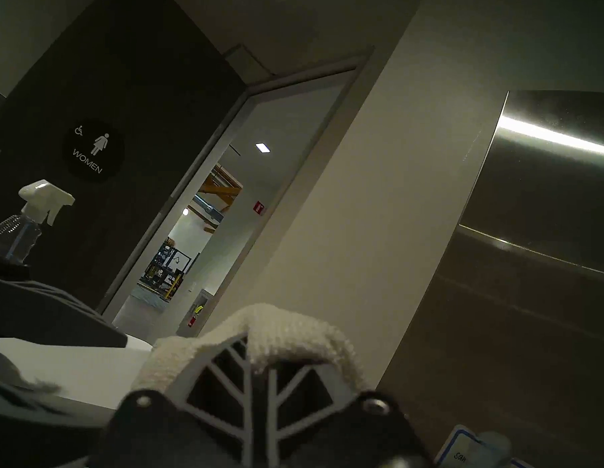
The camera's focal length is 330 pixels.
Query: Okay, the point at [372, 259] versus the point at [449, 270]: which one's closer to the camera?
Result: The point at [449, 270].
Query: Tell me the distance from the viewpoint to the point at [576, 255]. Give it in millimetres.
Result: 277 mm.
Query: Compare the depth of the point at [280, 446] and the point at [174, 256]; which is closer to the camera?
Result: The point at [280, 446].
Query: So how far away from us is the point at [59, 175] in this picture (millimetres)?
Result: 1313 mm.
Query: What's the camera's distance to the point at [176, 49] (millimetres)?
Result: 1603 mm.
